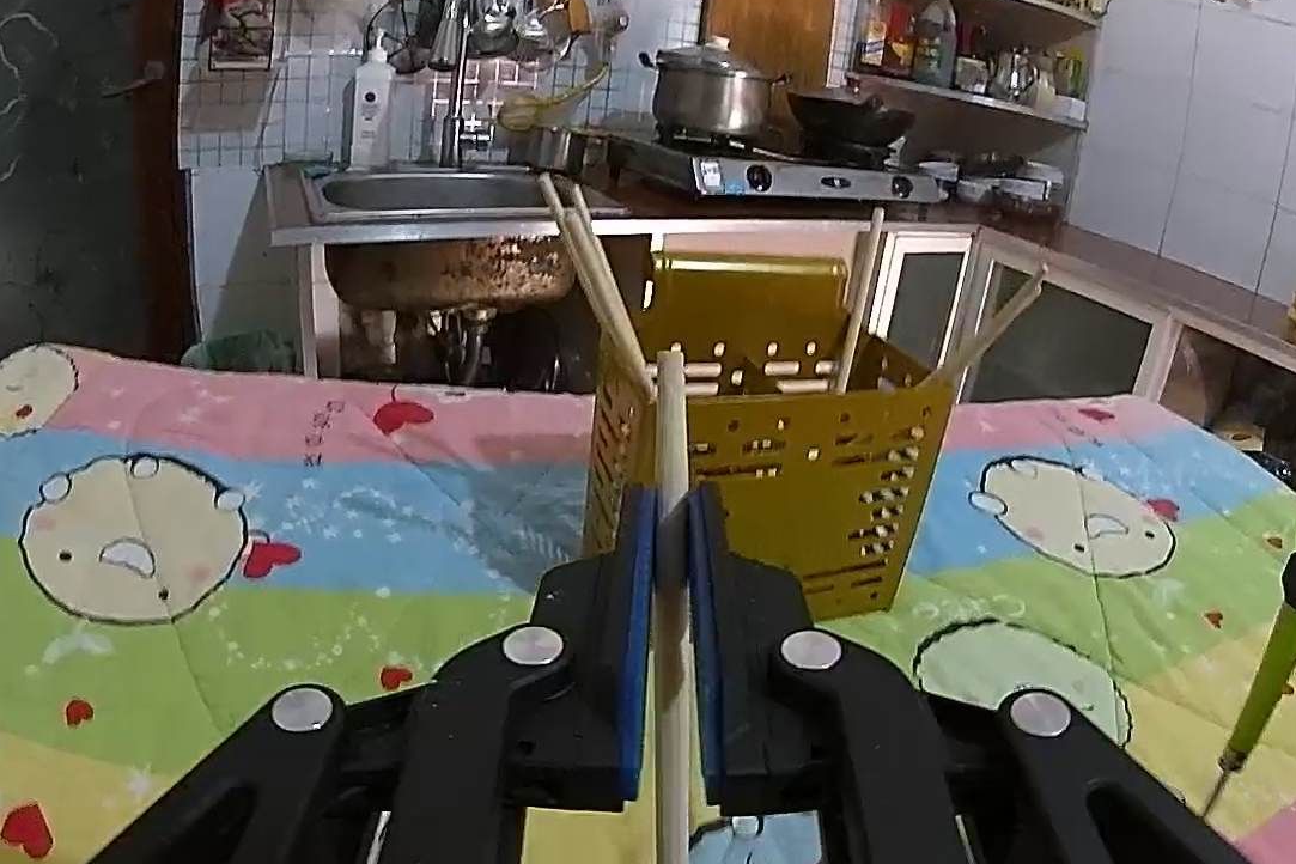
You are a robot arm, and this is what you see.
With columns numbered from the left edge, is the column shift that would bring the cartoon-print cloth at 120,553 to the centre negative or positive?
positive
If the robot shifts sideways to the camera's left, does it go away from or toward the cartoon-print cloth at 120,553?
toward
